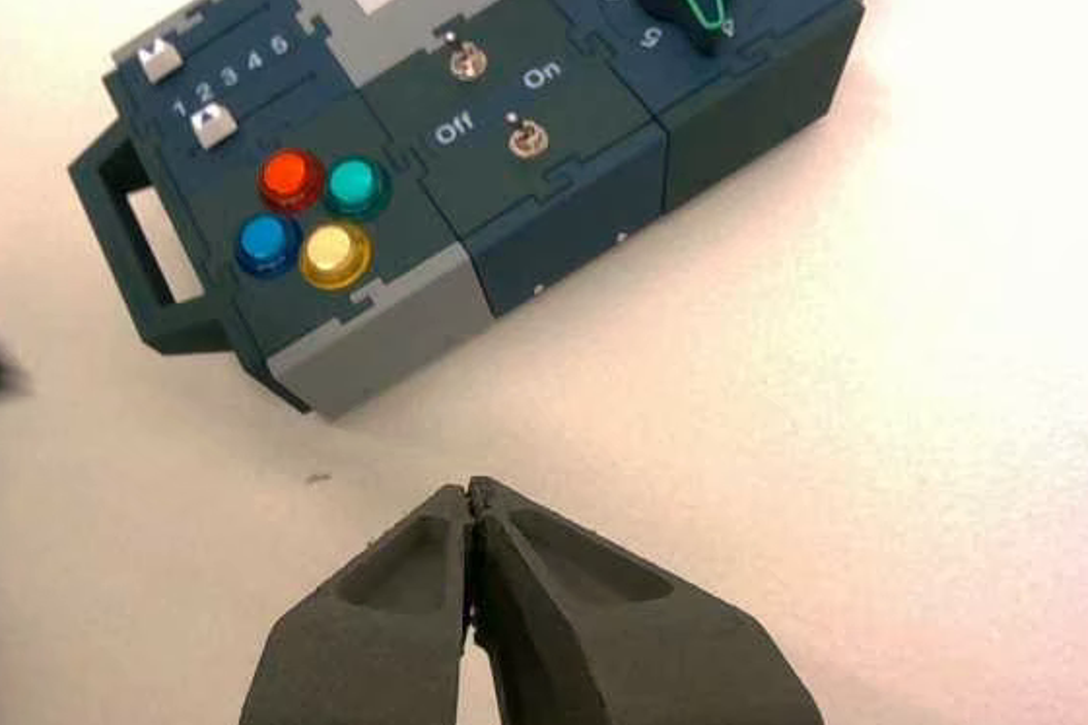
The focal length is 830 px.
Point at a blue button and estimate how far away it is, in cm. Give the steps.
Position in the image: (269, 240)
Endpoints: (259, 277), (274, 216)
Apparent size = √((274 - 259)² + (277 - 216)²) = 63 px
Actual size ≈ 2.8 cm
Depth = focal length · actual size / apparent size = 830 · 2.8 / 63 = 36.9 cm
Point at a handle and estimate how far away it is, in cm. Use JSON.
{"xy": [175, 325], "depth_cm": 38.5}
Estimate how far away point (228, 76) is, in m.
0.417
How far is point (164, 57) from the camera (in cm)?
42.3
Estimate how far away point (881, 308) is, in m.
0.398
